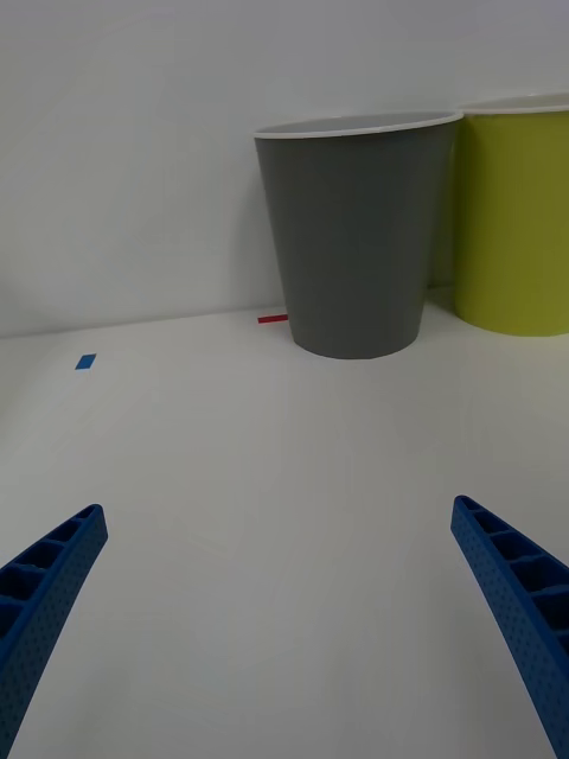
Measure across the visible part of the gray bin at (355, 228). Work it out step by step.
Actual span ≈ 28.2 cm
Edges: (357, 117), (377, 356)
Apparent span = √((377 − 357)² + (356 − 117)²) = 240 px
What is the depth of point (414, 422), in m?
0.415
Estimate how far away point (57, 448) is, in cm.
43.1
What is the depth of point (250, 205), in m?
0.589
